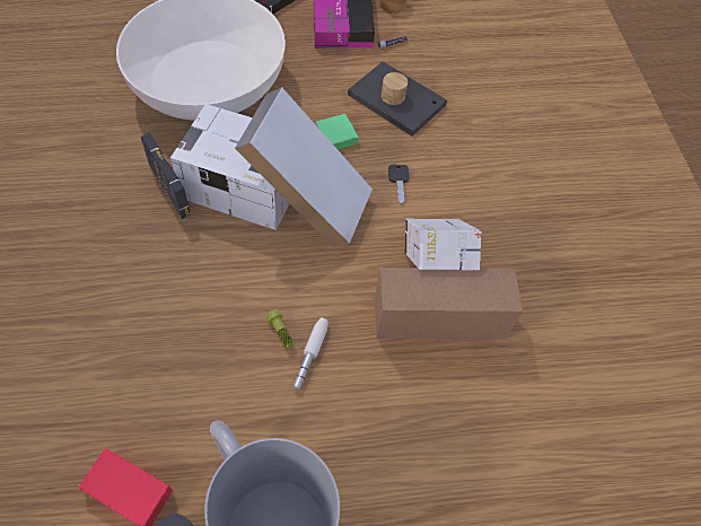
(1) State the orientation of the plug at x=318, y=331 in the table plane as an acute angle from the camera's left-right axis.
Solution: About 71°
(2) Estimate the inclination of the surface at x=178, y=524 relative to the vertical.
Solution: About 90°
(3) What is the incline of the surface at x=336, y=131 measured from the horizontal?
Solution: About 0°
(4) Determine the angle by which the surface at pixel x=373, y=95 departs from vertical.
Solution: About 90°
